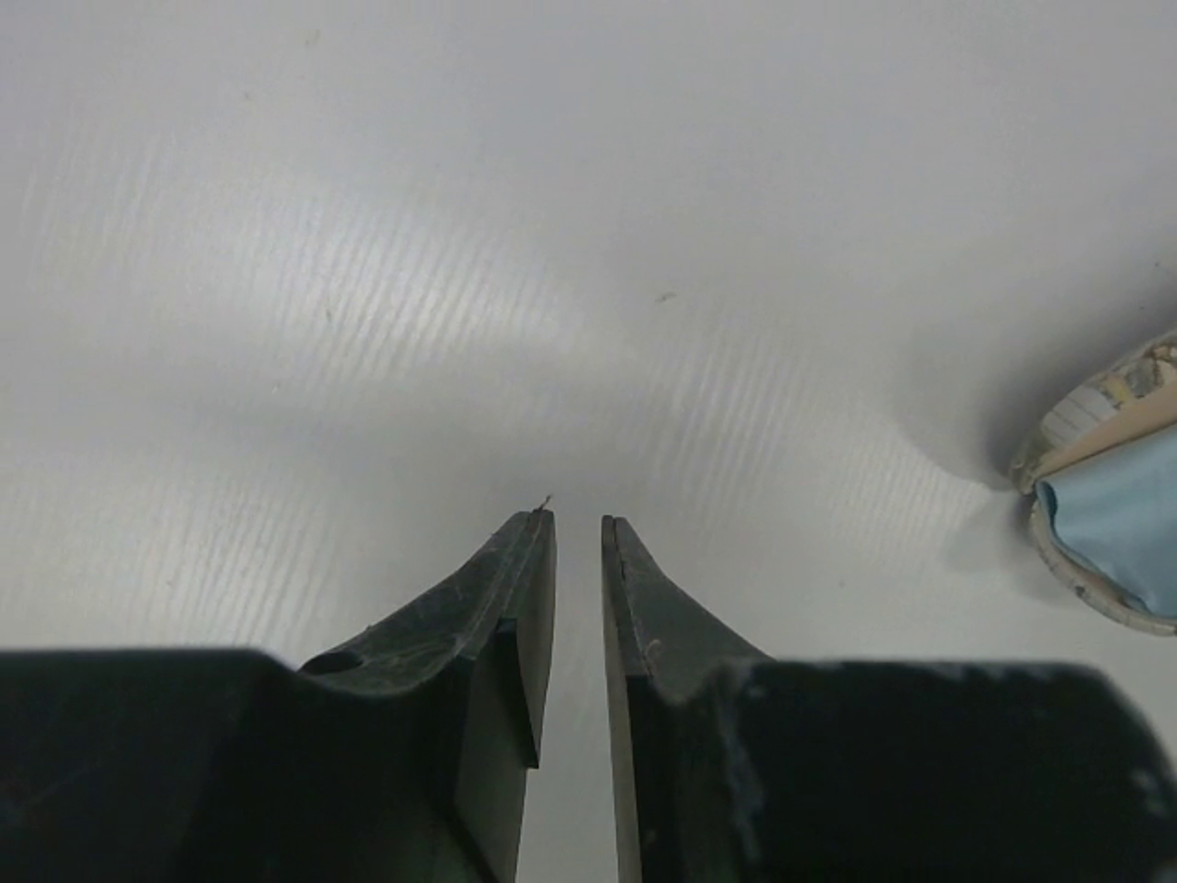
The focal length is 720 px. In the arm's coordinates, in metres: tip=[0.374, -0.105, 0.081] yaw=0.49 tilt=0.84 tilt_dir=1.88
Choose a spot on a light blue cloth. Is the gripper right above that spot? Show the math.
Light blue cloth: at (1109, 504)
Spot straight below the gripper: (536, 485)
Gap right in the image: about 0.192 m
Gap up in the image: about -0.008 m
Image right, in the arm's axes = (cos(yaw), sin(yaw)) = (cos(0.49), sin(0.49)) = (0.882, 0.471)
Image up, in the arm's axes = (-sin(yaw), cos(yaw)) = (-0.471, 0.882)
Move = gap right * image right + gap up * image up = 0.192 * (0.882, 0.471) + (-0.008) * (-0.471, 0.882) = (0.173, 0.083) m
Target = tip + move = (0.374, -0.105) + (0.173, 0.083) = (0.547, -0.022) m
Length of the move = sqrt(0.173^2 + 0.083^2) = 0.192 m
Lined up (within 0.02 m)? 0.192 >= 0.02, so no
